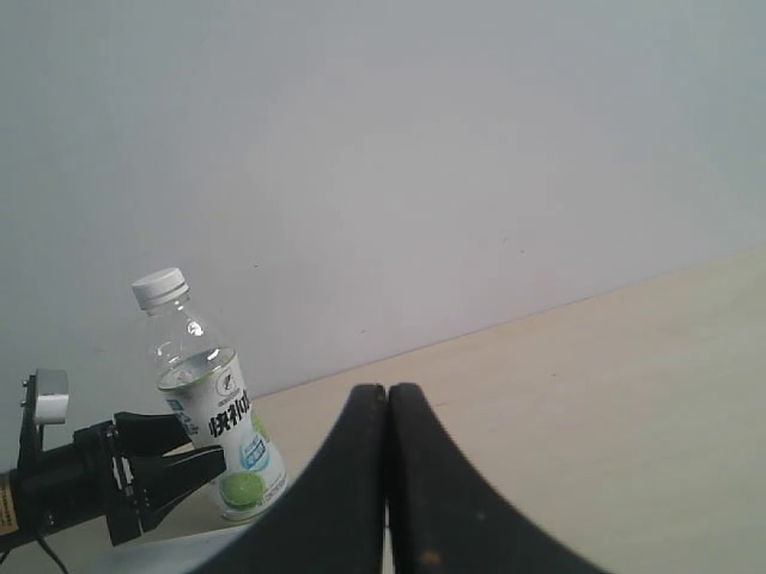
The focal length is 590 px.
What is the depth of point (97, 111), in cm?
61.1
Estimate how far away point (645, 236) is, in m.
0.667
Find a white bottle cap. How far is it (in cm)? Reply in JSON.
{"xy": [163, 286], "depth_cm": 44.7}
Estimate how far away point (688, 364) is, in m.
0.513
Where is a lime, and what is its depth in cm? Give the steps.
Position in the image: (243, 489)
Edges: (222, 497), (264, 483)
Apparent span = √((264 − 222)² + (497 − 483)²) = 44 px
Actual span ≈ 3.5 cm
Depth = focal length × actual span / apparent span = 590 × 3.5 / 44 = 46.9 cm
